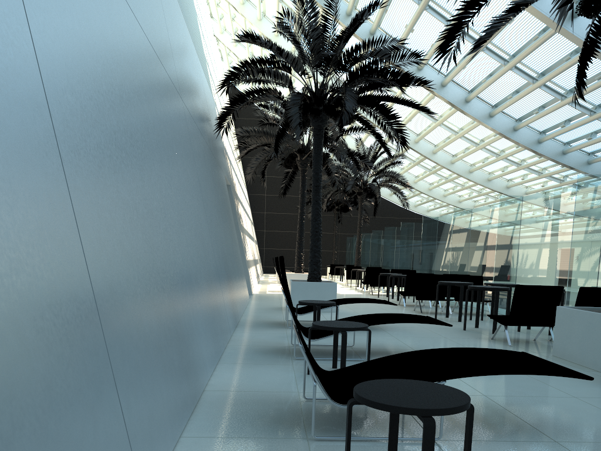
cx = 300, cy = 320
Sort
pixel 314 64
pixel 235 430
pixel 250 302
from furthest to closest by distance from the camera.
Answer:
1. pixel 250 302
2. pixel 314 64
3. pixel 235 430

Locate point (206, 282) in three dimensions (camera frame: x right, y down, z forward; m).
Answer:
(-1.07, -0.44, 5.83)

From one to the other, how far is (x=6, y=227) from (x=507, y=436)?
316 cm

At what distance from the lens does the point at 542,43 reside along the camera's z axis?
1238 cm

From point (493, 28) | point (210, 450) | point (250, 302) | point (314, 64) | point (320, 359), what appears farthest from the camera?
point (250, 302)

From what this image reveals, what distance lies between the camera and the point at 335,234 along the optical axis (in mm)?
32862

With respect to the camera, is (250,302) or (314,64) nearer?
(314,64)

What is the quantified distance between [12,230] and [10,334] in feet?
1.16

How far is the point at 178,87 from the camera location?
6.69 meters

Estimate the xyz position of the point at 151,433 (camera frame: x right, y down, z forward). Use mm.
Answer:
(-765, 578, 2619)

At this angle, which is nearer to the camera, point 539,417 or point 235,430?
point 235,430

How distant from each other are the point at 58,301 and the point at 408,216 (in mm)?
36086

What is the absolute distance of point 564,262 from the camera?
9.43m

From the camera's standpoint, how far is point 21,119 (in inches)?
71.4

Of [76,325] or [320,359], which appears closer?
[76,325]

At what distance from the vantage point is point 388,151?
496 inches

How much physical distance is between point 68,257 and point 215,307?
4186 mm

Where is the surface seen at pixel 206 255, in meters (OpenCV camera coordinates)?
(-1.15, -0.79, 6.24)

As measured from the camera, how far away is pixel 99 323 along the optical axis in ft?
7.19

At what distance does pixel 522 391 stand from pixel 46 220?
4.22m

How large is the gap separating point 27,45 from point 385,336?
21.0ft

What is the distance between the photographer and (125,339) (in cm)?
251

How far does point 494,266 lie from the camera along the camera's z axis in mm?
11246
